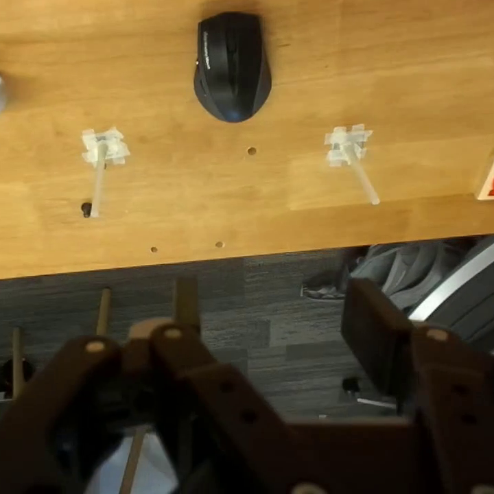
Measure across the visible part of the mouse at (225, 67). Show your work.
Real span: about 6.6 cm
Edges: (196, 67), (269, 67)
Span in the image = 269 - 196 = 73 px
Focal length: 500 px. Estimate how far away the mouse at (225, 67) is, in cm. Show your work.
Depth = focal length * real span / span in the image = 500 * 6.6 / 73 = 45.2 cm
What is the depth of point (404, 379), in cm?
12.6
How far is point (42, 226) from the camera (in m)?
0.592
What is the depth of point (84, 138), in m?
0.516
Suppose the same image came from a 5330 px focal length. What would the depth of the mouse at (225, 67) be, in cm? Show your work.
Depth = focal length * real span / span in the image = 5330 * 6.6 / 73 = 481.9 cm
